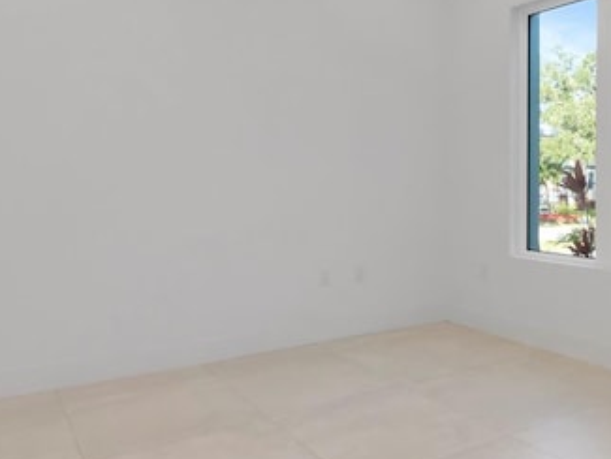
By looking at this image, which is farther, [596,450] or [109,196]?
[109,196]

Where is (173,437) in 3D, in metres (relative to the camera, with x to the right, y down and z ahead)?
(-0.56, 0.91, 2.75)

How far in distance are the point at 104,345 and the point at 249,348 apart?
2.88ft

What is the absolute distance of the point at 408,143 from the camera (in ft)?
14.7

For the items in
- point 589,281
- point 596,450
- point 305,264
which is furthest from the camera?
point 305,264

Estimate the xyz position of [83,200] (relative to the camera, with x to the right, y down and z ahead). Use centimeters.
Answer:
(-122, -17, 347)

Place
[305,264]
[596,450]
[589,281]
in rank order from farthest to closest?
[305,264], [589,281], [596,450]

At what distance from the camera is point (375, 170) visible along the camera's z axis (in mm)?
4351

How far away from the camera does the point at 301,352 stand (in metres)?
4.00

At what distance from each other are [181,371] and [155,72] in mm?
1786

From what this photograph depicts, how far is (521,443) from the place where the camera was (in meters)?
2.48

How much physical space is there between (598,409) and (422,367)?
106cm

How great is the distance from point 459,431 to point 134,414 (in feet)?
5.12

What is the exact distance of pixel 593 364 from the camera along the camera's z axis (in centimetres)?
344

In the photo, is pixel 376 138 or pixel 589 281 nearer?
pixel 589 281

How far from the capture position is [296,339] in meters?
4.12

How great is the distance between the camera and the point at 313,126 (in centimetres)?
408

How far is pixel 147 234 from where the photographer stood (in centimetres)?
363

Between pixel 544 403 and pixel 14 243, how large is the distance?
287 centimetres

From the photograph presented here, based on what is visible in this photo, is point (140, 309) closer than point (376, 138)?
Yes

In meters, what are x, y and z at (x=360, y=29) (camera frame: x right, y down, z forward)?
(0.41, -1.47, 4.22)

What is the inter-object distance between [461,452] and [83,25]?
2949mm

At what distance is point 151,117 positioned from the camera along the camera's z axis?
3.59 metres
